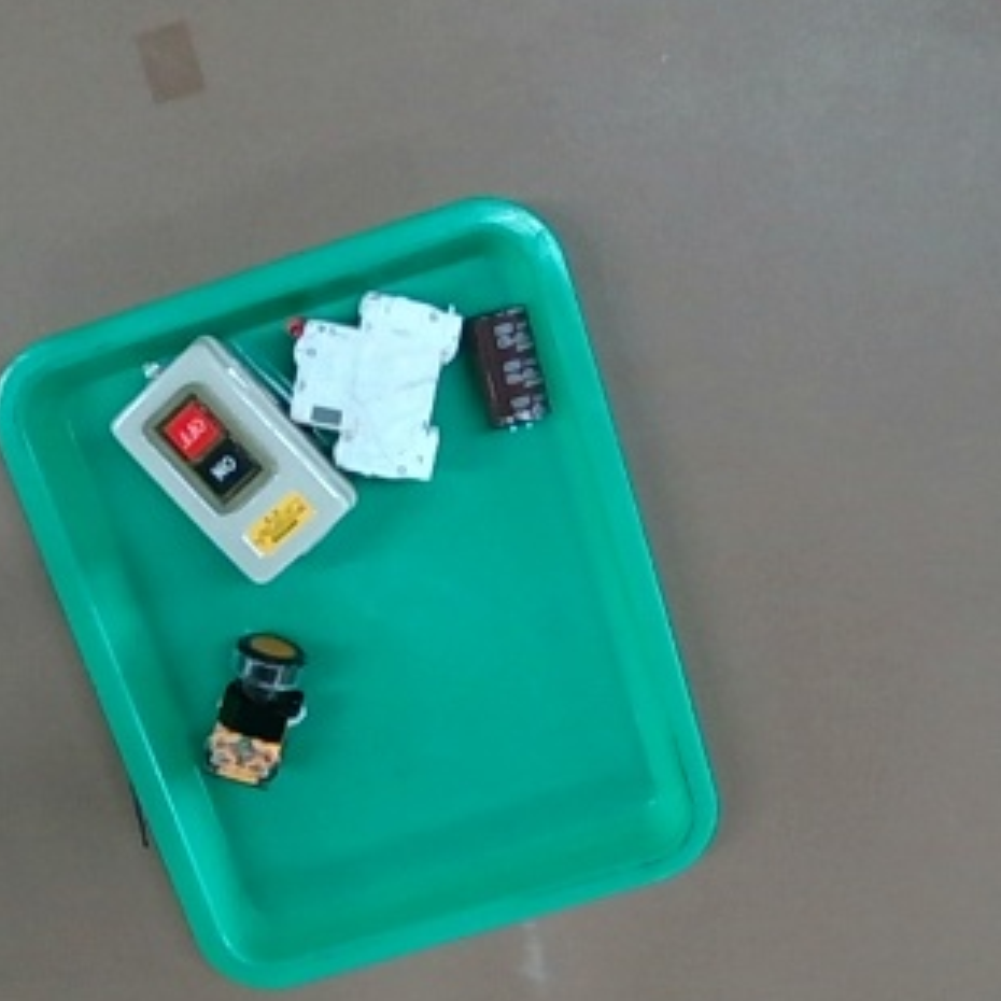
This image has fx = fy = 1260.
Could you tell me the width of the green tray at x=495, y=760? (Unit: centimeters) Approximately 26.6 cm
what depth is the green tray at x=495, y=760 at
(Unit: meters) Approximately 0.624 m
